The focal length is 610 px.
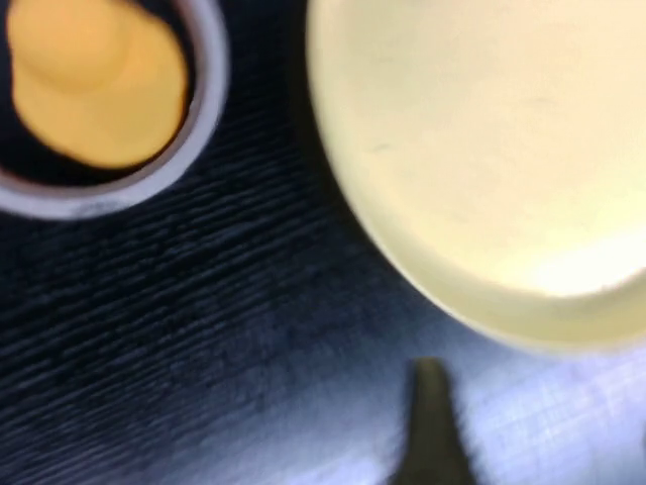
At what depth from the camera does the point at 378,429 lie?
0.200 meters

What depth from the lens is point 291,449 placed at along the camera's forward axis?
195 mm

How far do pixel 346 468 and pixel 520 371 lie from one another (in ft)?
0.223

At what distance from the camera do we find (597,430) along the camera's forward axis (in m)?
0.218

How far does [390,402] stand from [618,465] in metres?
0.091

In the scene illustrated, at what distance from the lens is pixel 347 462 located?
0.199m

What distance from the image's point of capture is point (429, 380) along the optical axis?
10.0 cm

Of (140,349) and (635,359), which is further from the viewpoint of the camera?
(635,359)

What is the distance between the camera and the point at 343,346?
0.646ft

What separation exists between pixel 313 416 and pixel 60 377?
0.077m

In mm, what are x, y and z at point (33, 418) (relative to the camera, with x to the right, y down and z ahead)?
(-82, 49, 178)

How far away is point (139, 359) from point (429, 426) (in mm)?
120

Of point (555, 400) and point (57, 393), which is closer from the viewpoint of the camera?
point (57, 393)

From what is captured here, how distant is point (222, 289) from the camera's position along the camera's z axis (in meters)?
0.190

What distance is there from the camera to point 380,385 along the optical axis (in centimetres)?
20.0

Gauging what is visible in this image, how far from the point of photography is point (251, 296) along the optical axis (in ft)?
0.621

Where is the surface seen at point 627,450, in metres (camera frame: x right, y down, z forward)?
(0.111, 0.072, 0.222)

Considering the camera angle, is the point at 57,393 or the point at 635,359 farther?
the point at 635,359

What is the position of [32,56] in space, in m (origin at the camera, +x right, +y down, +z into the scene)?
(-0.075, -0.051, 0.161)

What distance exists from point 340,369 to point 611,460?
107 mm

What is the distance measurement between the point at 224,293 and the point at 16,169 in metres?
0.068
